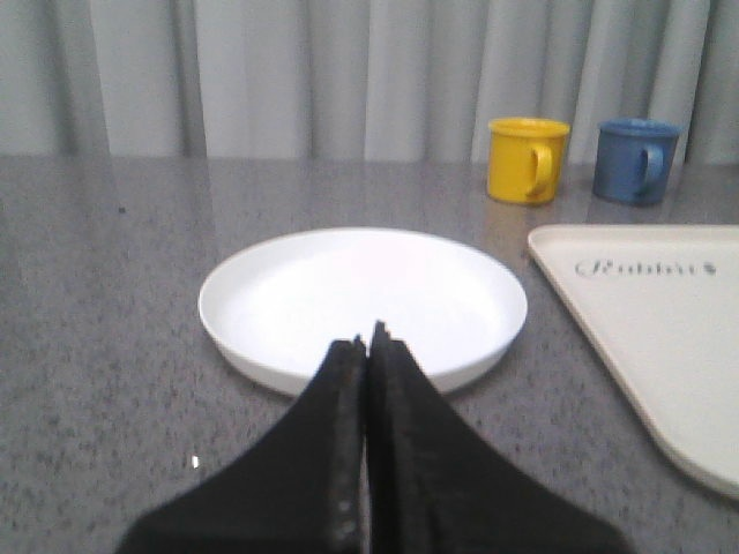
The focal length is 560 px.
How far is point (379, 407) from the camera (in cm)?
10.0
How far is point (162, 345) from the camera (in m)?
0.306
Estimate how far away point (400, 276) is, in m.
0.389
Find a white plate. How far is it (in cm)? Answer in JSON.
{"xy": [293, 293], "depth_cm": 36.3}
